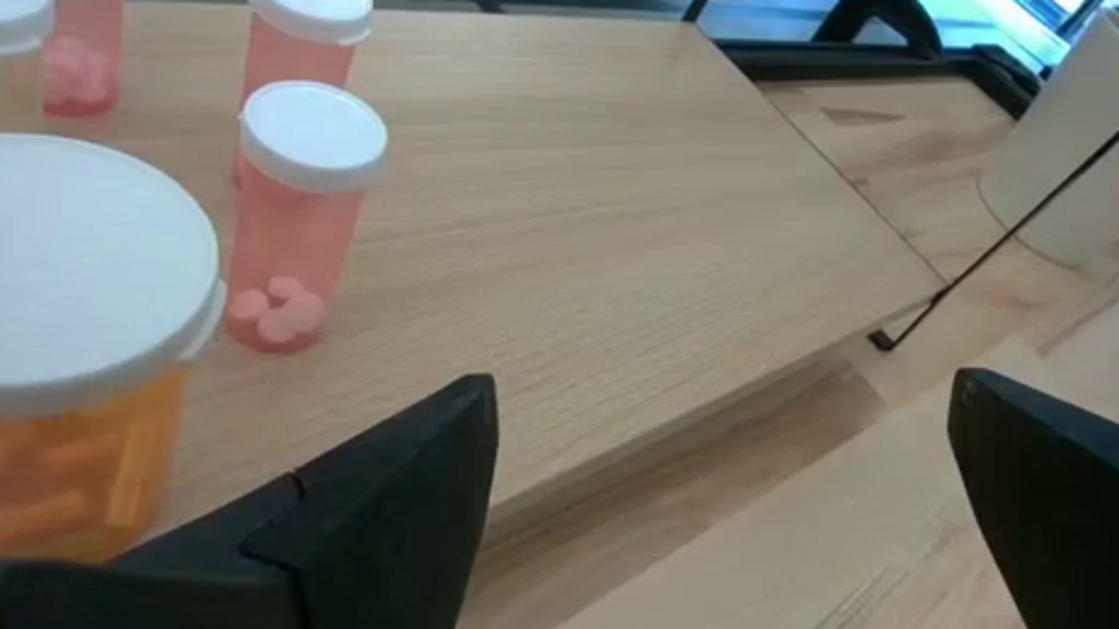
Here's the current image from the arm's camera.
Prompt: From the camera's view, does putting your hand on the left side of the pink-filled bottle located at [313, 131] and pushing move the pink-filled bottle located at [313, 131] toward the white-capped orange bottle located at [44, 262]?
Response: no

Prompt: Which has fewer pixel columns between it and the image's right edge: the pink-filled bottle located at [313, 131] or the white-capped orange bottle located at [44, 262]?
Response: the pink-filled bottle

